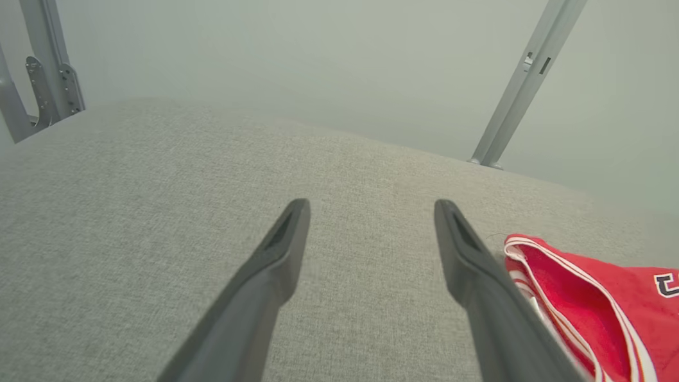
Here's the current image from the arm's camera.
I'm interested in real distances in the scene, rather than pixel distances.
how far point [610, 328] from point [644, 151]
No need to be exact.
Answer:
~745mm
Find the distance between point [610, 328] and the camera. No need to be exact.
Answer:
~216mm
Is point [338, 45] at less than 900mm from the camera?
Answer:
yep
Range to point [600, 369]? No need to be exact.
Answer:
~191mm
